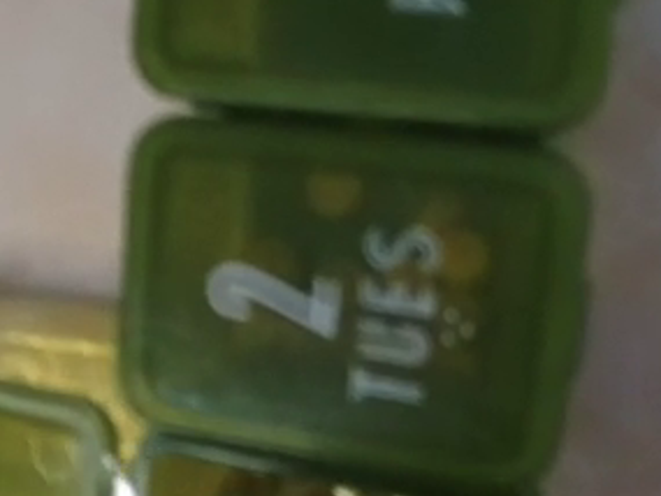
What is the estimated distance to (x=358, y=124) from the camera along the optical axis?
0.097 meters

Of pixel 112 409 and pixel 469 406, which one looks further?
pixel 112 409

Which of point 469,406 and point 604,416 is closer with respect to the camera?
point 469,406

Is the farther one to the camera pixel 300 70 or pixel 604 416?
pixel 604 416

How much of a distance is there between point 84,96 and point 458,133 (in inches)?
2.07

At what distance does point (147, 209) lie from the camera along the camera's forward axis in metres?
0.104

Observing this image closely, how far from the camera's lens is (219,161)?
0.101 m

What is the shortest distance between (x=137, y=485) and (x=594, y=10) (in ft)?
0.201

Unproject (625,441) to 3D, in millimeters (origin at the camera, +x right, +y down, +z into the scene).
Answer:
(30, 19, 117)

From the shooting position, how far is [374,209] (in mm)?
96

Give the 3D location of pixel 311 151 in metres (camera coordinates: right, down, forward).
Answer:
(-0.002, -0.008, 0.098)

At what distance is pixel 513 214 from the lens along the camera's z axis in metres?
0.093

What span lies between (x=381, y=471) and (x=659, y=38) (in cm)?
4.9

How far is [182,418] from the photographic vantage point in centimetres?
10.6

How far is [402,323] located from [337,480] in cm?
1.7

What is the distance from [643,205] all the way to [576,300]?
2.4 cm

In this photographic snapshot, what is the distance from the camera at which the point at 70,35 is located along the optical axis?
13.1cm

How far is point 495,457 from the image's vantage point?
9.6 cm

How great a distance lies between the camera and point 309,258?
0.324 feet

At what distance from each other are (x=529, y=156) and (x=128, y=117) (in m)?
0.053

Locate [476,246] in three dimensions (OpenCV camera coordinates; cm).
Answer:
(1.2, 0.0, 9.4)
